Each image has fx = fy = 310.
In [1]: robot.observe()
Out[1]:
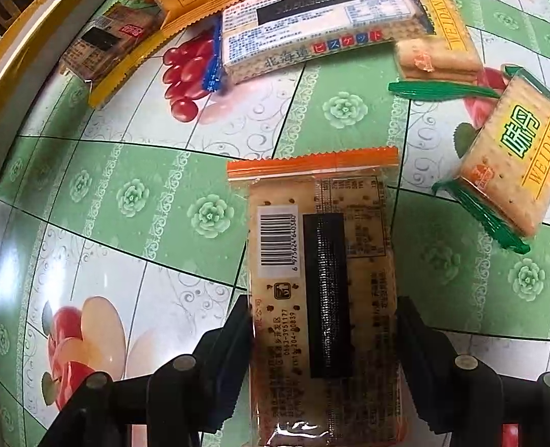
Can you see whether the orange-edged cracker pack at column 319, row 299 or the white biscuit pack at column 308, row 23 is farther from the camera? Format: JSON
{"answer": "white biscuit pack"}
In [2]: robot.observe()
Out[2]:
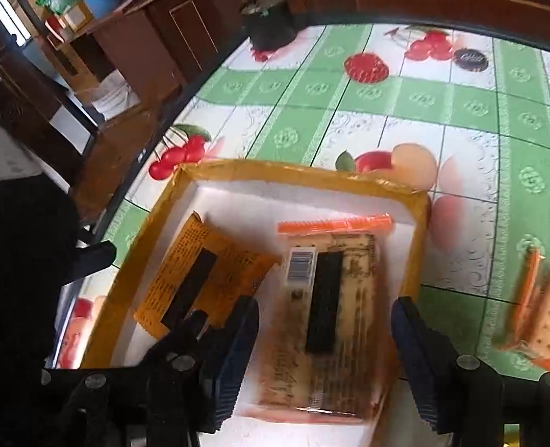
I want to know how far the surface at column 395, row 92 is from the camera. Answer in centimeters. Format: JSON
{"answer_cm": 23.9}
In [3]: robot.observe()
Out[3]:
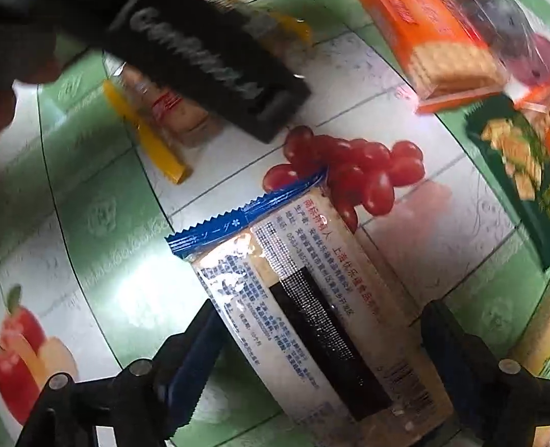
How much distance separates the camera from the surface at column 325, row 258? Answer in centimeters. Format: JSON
{"answer_cm": 9.6}
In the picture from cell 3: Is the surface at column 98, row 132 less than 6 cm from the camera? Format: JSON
{"answer": false}
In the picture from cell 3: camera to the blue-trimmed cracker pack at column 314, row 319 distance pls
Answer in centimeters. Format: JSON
{"answer_cm": 9.2}
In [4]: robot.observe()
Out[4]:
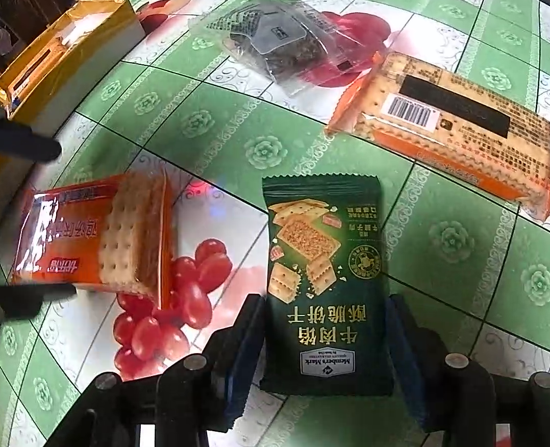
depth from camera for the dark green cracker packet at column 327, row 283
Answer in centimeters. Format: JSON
{"answer_cm": 11.6}
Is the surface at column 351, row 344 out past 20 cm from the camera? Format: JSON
{"answer": false}
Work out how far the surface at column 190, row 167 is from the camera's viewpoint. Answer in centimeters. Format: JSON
{"answer_cm": 15.6}
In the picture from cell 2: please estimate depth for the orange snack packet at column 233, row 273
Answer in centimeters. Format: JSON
{"answer_cm": 18.4}
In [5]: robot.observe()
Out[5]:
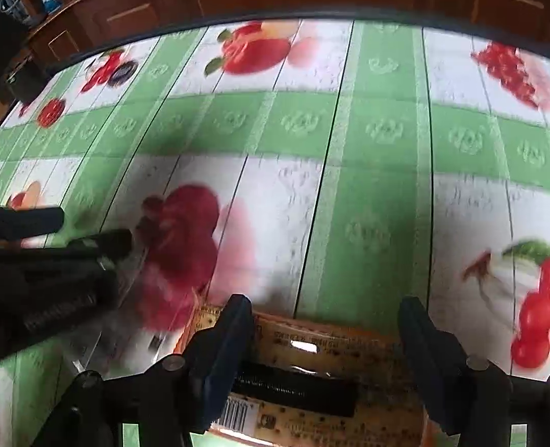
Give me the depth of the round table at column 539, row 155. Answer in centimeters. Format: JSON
{"answer_cm": 13.9}
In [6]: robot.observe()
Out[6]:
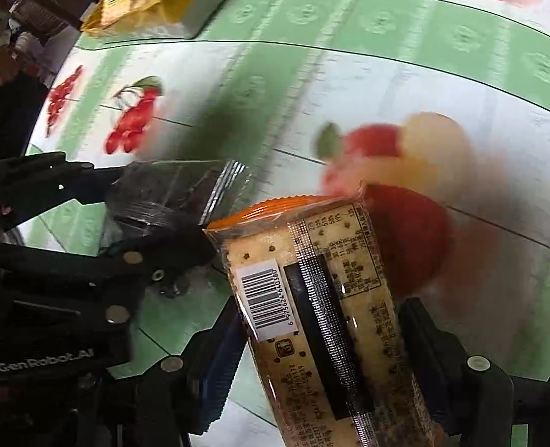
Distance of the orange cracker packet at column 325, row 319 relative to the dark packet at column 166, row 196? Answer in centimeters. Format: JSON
{"answer_cm": 8.4}
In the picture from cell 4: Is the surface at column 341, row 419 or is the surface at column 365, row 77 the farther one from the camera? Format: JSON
{"answer": "surface at column 365, row 77"}
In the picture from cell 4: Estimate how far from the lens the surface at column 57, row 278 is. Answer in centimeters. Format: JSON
{"answer_cm": 12.4}
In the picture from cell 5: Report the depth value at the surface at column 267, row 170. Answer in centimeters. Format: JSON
{"answer_cm": 17.1}
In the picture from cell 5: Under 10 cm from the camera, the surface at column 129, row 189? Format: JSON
{"answer": false}
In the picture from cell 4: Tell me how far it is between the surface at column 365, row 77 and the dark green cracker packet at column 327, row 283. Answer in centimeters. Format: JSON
{"answer_cm": 10.3}
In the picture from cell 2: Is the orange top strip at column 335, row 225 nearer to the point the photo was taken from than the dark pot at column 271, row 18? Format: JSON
{"answer": true}
